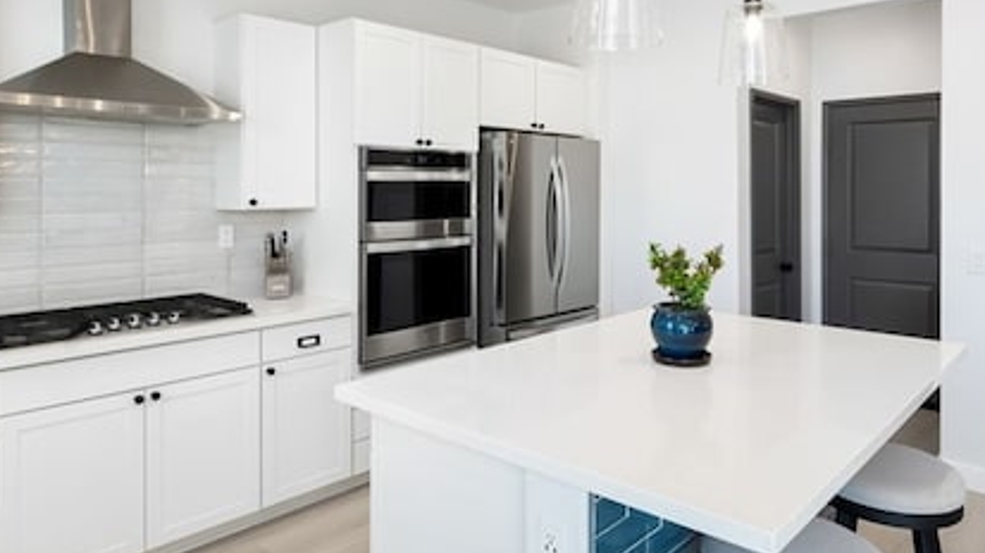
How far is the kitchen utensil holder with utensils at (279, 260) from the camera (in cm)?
346.9
